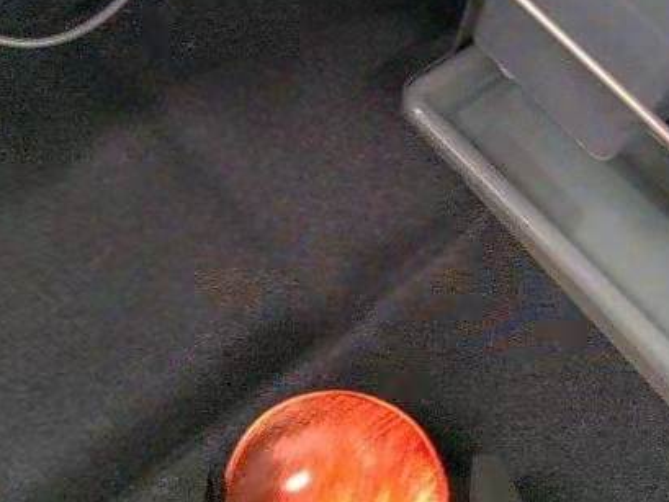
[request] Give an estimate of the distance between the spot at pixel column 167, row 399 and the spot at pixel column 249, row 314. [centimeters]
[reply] I get 3.8 cm.
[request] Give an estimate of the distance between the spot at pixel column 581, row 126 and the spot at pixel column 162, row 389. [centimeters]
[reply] I get 15.0 cm.
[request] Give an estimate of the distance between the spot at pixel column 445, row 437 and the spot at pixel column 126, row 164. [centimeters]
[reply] I get 14.5 cm.
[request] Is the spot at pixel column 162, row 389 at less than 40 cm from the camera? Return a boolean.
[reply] True
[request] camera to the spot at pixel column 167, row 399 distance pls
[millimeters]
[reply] Estimated at 203 mm.
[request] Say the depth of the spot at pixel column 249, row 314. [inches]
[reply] Roughly 8.4 in from the viewpoint.
